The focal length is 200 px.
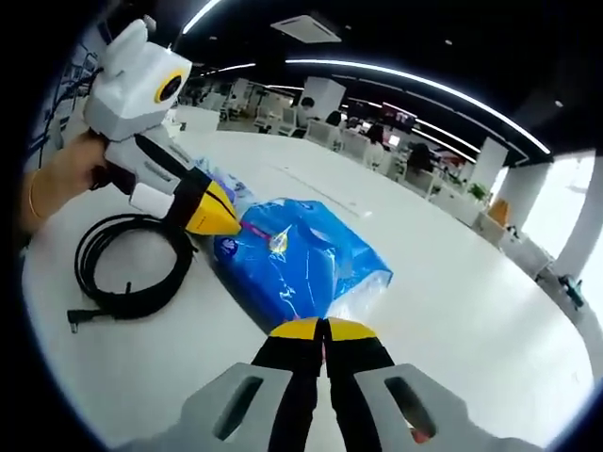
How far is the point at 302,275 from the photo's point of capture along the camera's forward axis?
0.471 ft

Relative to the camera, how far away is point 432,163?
7.402ft

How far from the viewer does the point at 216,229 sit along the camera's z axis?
0.15m

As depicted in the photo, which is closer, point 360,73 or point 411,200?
point 411,200

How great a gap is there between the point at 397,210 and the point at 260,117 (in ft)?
16.55

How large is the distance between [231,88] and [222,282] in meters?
6.06

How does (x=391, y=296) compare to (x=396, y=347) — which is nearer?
(x=396, y=347)

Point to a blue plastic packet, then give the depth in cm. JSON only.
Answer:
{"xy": [301, 254], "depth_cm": 15.2}

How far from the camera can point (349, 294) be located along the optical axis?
148 millimetres

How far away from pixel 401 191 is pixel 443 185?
2.51 m

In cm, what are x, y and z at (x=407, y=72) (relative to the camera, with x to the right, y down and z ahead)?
(176.2, -316.4, 282.7)

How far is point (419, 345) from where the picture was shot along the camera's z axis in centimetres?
15.9

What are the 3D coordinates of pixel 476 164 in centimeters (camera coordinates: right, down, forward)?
(429.7, -179.3, 405.8)

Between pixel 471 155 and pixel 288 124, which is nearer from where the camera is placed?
pixel 288 124

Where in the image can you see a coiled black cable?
(131, 268)

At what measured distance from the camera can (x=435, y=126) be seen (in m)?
4.14

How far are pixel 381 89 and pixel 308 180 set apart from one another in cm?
533.2

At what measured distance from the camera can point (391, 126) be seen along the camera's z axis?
320.1 centimetres

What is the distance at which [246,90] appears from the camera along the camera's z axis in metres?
4.22
